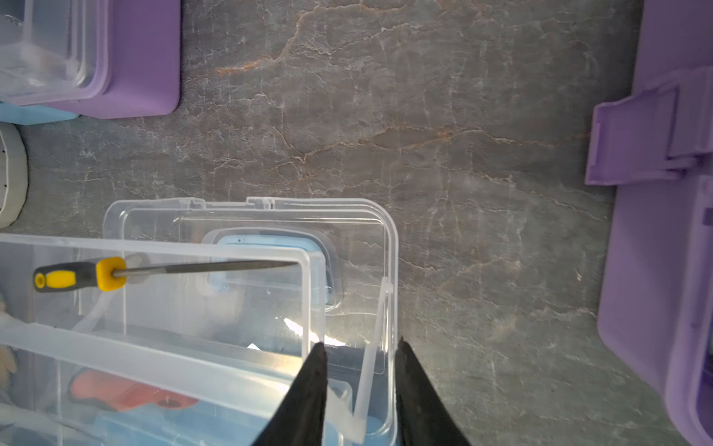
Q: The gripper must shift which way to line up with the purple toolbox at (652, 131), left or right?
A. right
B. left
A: A
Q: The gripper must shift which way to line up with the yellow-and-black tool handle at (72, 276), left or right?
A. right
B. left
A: B
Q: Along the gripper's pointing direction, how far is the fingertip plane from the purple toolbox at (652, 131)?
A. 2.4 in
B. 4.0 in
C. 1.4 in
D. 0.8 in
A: B
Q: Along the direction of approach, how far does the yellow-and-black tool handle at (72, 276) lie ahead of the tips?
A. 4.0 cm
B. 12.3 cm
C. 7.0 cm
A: A
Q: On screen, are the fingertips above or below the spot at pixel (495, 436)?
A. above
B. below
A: A
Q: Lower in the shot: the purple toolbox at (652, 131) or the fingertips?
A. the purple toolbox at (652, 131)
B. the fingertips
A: B
